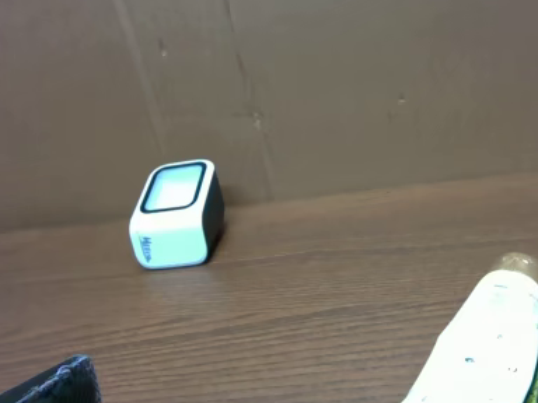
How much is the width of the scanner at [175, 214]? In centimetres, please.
11.2 centimetres
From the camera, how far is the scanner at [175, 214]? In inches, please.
20.3 inches
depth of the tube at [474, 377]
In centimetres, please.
26.8 centimetres
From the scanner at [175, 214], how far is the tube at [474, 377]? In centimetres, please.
36.6 centimetres
